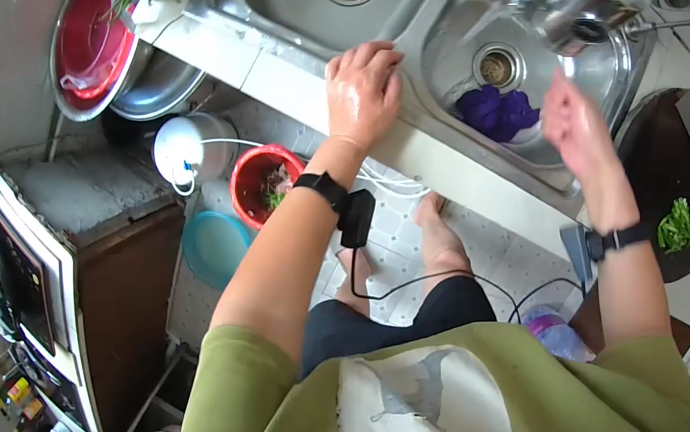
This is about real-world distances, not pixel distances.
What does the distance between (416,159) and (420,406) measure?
1.102 feet

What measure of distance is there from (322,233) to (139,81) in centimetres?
77.0

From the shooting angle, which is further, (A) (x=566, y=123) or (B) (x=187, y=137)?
(B) (x=187, y=137)

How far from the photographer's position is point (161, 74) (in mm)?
745

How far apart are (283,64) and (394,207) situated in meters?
0.92

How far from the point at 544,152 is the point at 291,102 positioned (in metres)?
0.46

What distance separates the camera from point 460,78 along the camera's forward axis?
587 mm

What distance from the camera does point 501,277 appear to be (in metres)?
1.33

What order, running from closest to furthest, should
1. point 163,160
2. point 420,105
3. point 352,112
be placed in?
1. point 352,112
2. point 420,105
3. point 163,160

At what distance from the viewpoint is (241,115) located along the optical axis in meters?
1.27

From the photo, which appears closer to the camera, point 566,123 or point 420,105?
point 566,123

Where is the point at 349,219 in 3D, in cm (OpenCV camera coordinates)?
(0.6, 0.4, 39.5)

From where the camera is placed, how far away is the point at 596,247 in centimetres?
30.7

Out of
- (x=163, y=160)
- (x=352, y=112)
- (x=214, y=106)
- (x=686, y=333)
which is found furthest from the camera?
(x=214, y=106)

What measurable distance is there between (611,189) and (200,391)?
1.448 feet

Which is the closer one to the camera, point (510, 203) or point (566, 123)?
point (566, 123)

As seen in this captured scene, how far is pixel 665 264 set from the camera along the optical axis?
434 millimetres

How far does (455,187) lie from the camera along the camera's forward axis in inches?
19.04

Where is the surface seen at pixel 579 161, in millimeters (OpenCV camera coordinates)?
(273, -62, 333)

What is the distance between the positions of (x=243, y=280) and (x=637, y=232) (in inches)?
23.55

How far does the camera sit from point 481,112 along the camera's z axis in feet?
1.81

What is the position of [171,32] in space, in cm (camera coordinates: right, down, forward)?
(-29.3, -27.2, 43.9)

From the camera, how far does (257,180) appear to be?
1160 millimetres
